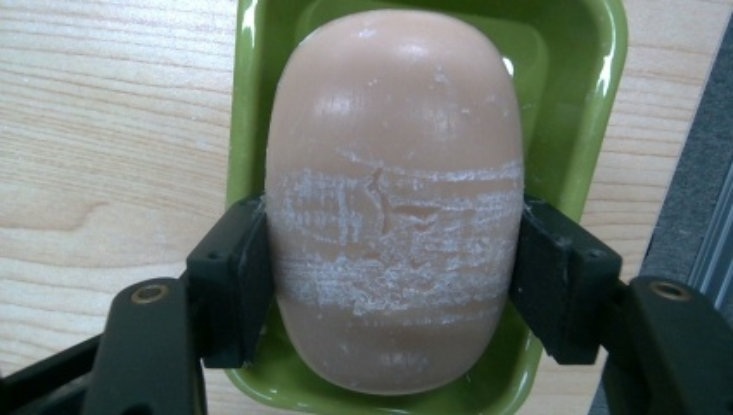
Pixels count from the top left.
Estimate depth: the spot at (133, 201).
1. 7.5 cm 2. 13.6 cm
2
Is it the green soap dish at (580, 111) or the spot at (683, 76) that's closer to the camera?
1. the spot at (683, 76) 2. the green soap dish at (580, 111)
2
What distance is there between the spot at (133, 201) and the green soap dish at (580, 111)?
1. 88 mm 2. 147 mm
2
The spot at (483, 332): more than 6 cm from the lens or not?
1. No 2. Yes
2
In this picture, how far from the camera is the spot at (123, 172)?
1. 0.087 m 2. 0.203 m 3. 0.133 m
3
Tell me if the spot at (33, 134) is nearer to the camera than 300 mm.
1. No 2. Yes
2
